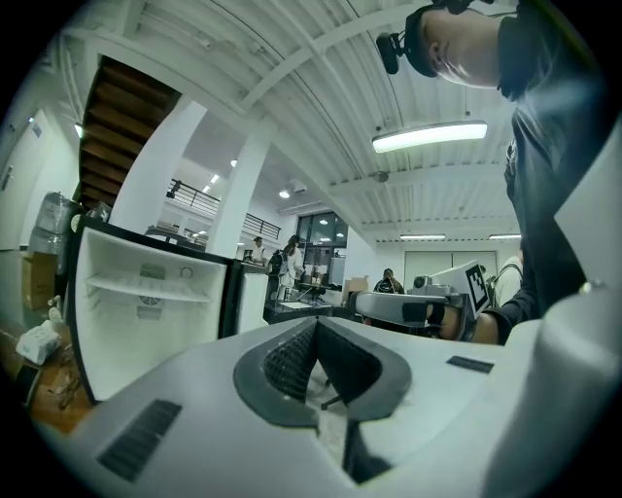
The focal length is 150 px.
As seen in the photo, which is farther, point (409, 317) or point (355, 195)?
point (355, 195)

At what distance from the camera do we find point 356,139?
1.60 m

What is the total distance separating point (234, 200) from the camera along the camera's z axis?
3.933 ft

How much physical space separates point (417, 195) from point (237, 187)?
2.96 m

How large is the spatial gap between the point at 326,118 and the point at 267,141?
0.73m

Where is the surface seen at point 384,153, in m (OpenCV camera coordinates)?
(0.974, -1.279, 1.702)

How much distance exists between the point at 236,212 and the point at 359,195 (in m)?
2.42

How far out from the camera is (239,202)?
1.24 meters

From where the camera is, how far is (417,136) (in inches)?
41.04

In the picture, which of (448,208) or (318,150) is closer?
(318,150)

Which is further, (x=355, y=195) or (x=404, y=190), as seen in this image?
(x=355, y=195)

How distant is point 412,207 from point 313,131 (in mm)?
2565

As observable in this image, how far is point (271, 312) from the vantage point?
4.170ft

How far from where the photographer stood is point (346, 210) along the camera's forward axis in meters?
3.21

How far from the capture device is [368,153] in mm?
1770

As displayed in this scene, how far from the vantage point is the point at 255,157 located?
4.403ft

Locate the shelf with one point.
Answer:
(146, 289)

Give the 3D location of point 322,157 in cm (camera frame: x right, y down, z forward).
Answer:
(13.4, -134.6, 201.1)
